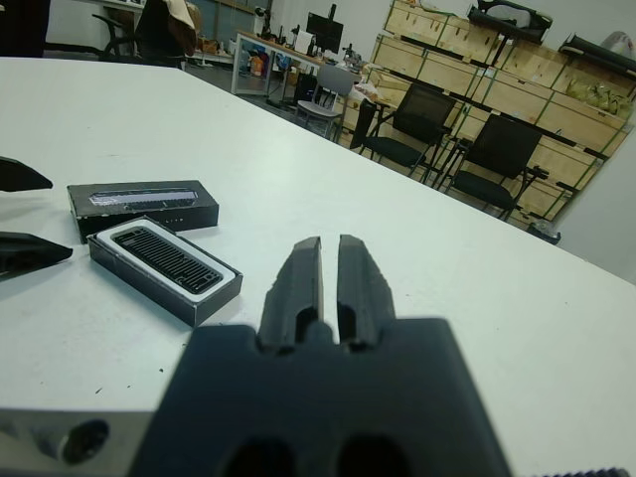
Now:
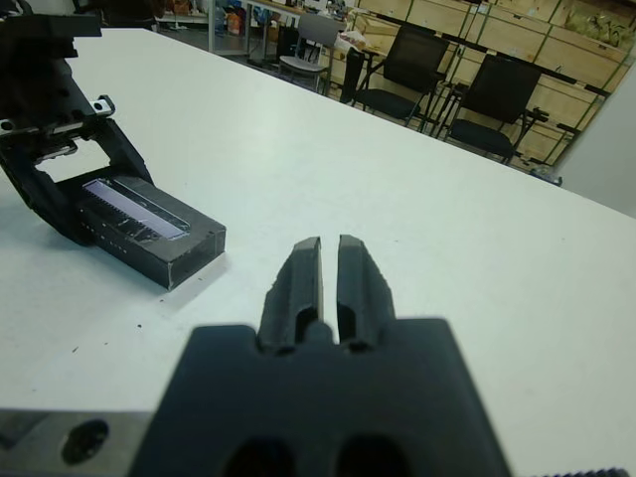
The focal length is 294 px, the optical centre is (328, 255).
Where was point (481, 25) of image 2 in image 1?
[487, 87]
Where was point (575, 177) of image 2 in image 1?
[573, 234]
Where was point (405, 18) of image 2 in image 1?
[416, 76]
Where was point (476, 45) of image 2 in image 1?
[481, 105]
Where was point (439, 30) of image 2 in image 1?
[447, 89]
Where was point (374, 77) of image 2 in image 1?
[383, 126]
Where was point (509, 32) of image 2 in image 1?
[512, 95]
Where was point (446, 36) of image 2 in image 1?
[453, 94]
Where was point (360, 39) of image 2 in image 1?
[373, 91]
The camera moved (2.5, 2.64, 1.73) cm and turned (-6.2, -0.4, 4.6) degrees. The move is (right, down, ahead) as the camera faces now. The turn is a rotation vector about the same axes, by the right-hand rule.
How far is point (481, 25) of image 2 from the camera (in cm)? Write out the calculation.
Same point in image 1: (487, 87)
Lens distortion: small
Without the rotation = (487, 87) rotated by (6.2, 0.4, -4.6) degrees = (485, 27)
Shift in x = 485 − 481 = 4 px, too small to triangulate
Depth by eye ≈ 216.5 cm
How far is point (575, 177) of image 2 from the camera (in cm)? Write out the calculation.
Same point in image 1: (573, 234)
Lens distortion: small
Without the rotation = (573, 234) rotated by (6.2, 0.4, -4.6) degrees = (577, 181)
Shift in y = 181 − 177 = 4 px, too small to triangulate
Depth by eye ≈ 207.2 cm
